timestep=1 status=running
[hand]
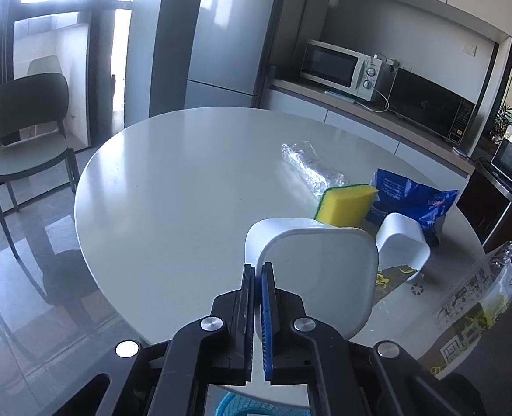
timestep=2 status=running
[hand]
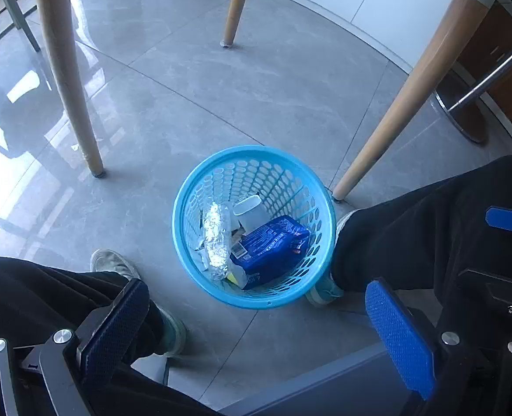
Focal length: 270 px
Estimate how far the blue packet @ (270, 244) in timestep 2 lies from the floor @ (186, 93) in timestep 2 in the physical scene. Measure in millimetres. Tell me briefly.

~630 millimeters

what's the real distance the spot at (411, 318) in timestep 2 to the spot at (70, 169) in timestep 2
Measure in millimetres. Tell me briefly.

It's about 869 millimeters.

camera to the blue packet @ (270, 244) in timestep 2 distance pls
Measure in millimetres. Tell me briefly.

Somewhere near 470 millimeters.

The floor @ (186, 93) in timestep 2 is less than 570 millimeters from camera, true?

no

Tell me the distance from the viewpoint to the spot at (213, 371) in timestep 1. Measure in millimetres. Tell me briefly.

Roughly 65 millimeters.

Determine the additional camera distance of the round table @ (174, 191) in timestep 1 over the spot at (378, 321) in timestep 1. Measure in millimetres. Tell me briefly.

It's 113 millimeters farther away.

